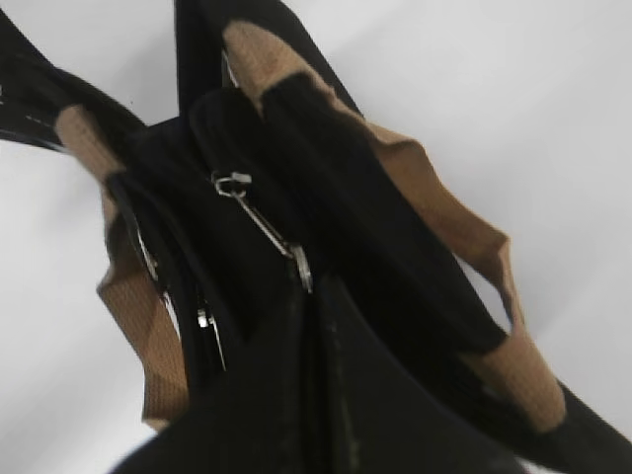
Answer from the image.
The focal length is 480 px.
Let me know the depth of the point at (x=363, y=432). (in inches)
About 2.5 inches.
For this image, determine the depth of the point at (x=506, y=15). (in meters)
Depth: 0.347 meters.
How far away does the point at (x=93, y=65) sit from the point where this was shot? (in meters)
It's 0.346 meters away.
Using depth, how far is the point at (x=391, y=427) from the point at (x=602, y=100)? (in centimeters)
~34.4 centimeters
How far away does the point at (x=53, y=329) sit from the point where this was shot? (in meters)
Somewhere near 0.318 meters.
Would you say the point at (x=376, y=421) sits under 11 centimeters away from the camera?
Yes.
